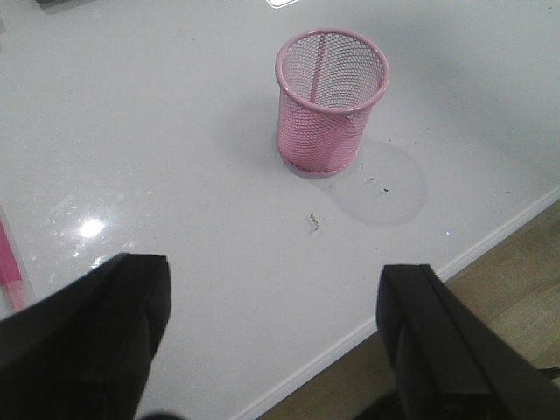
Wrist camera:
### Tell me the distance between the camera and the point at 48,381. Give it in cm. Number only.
7.3

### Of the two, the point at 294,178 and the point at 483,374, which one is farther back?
point at 294,178

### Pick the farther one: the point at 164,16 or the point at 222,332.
point at 164,16

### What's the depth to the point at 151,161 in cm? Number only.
40.7

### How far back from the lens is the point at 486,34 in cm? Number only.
50.7

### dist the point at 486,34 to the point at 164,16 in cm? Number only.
37.6

